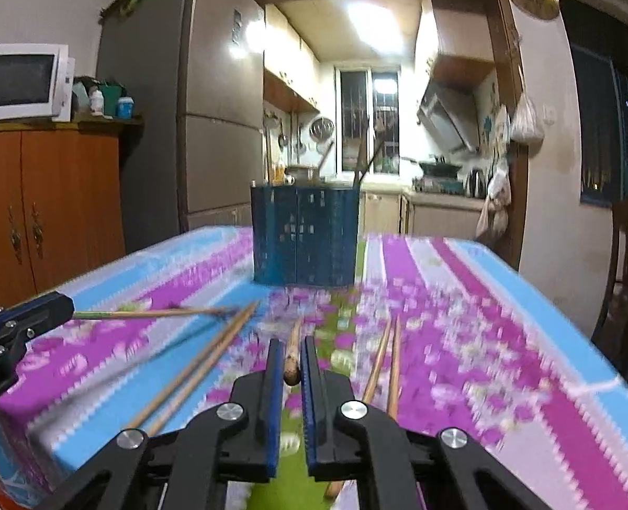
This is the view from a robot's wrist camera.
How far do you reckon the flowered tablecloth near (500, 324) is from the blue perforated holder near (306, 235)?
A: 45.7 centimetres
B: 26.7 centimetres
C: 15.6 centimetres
B
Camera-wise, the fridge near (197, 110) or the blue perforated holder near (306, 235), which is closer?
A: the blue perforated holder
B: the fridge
A
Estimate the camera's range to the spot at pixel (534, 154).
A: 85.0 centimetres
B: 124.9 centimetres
B
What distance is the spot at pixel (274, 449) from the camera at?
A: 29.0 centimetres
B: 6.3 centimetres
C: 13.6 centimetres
B
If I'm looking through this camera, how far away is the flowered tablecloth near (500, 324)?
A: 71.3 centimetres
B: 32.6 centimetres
B
